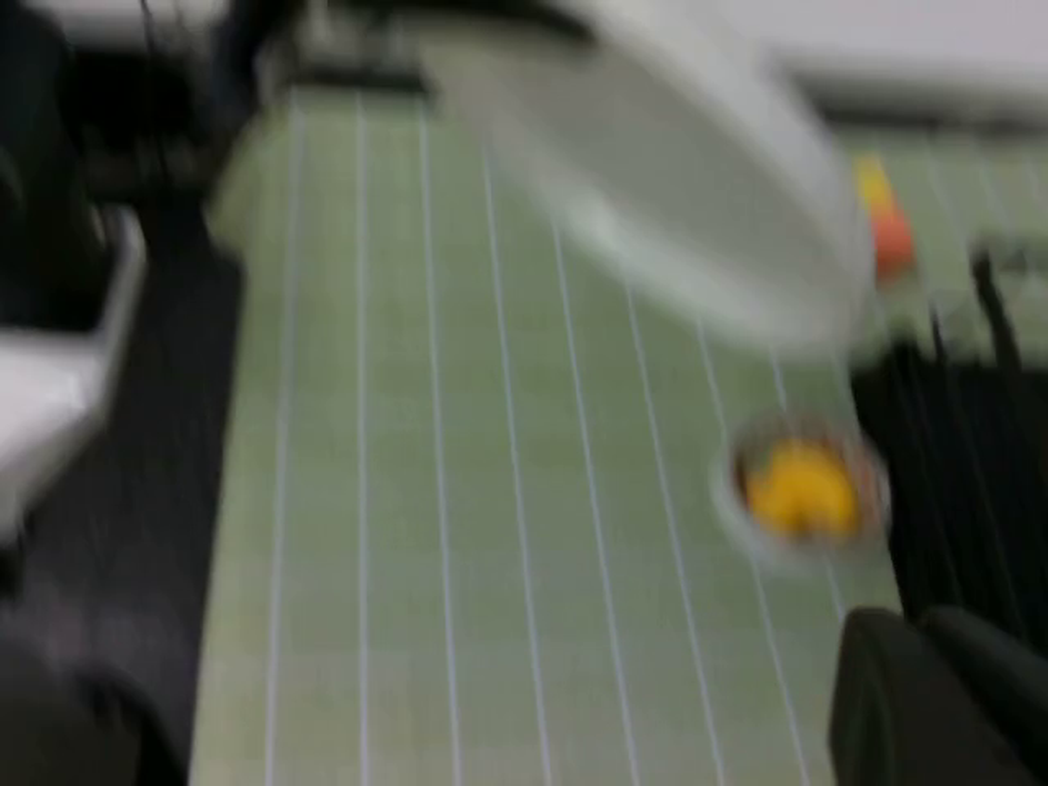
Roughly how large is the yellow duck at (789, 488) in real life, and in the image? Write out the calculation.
True size ≈ 5.5 cm
Endpoints: (745, 487), (853, 490)
Apparent size = √((853 − 745)² + (490 − 487)²) = 108 px
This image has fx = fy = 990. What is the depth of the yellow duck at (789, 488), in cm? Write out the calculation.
Distance from the camera = focal length × true size ÷ apparent size = 990 × 5.5 ÷ 108 = 50.4 cm
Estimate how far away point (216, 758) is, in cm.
41.2
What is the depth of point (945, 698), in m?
0.092
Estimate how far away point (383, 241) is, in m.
0.556
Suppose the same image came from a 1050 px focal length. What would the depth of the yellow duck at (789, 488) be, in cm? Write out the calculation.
Distance from the camera = focal length × true size ÷ apparent size = 1050 × 5.5 ÷ 108 = 53.5 cm
